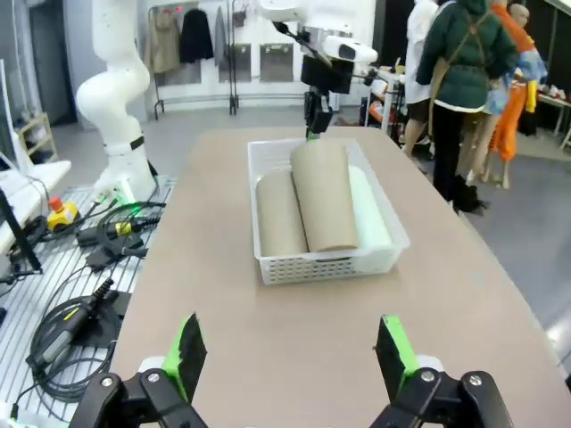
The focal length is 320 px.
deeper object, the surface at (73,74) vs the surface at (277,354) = surface at (73,74)
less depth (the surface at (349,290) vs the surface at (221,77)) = surface at (349,290)
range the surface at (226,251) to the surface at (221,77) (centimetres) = 373
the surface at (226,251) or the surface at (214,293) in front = surface at (214,293)
